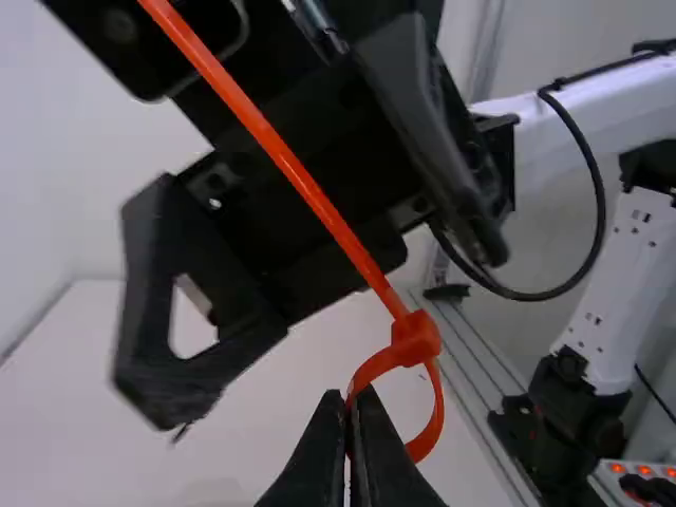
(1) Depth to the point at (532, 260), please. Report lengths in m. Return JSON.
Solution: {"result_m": 1.033}
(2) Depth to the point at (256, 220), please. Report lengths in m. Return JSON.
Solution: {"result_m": 0.151}
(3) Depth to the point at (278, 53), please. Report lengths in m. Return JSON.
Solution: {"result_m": 0.139}
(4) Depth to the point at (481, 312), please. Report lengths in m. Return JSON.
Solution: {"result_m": 1.061}
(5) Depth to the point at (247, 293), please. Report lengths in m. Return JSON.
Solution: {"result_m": 0.140}
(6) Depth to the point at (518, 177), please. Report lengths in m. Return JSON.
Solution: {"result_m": 0.260}
